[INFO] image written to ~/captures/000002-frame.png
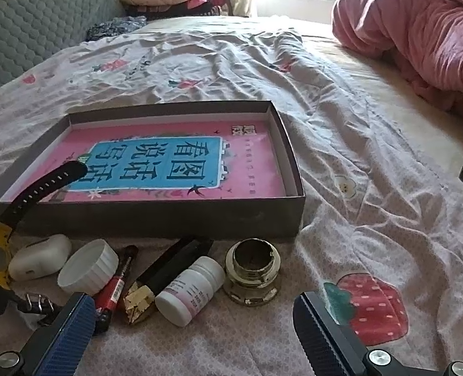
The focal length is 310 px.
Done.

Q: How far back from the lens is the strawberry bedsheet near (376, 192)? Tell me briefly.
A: The camera is separated from the strawberry bedsheet near (376, 192) by 299mm.
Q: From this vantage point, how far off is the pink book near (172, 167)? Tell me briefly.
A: The range from the camera to the pink book near (172, 167) is 322mm.
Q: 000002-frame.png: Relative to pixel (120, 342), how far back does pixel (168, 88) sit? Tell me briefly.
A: The camera's distance to pixel (168, 88) is greater than its distance to pixel (120, 342) by 378mm.
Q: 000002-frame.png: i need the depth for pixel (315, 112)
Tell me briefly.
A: Seen from the camera, pixel (315, 112) lies at a depth of 479mm.
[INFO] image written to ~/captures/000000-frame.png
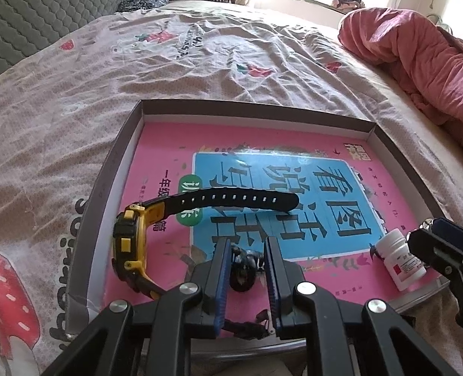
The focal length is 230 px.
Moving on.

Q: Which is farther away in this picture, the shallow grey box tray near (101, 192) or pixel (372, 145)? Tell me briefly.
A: For the shallow grey box tray near (101, 192) versus pixel (372, 145), the deeper object is pixel (372, 145).
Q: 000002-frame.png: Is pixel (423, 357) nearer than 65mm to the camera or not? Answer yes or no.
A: No
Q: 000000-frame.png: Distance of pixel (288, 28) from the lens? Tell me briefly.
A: Relative to the camera, pixel (288, 28) sits at a depth of 689mm.
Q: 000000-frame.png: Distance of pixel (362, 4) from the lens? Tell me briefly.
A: The camera is separated from pixel (362, 4) by 1833mm.
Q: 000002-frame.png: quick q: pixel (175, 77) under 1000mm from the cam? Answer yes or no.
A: Yes
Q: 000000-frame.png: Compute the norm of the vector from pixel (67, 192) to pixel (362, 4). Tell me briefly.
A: A straight line from pixel (67, 192) to pixel (362, 4) would be 3294mm long.
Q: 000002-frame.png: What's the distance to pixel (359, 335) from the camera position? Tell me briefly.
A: Measured from the camera, pixel (359, 335) is 171mm away.
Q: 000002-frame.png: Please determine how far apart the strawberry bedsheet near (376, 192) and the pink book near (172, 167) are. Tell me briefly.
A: Between the strawberry bedsheet near (376, 192) and the pink book near (172, 167), the distance is 218mm.
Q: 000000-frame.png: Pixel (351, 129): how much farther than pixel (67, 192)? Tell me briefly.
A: Seen from the camera, pixel (351, 129) lies further off than pixel (67, 192) by about 106mm.
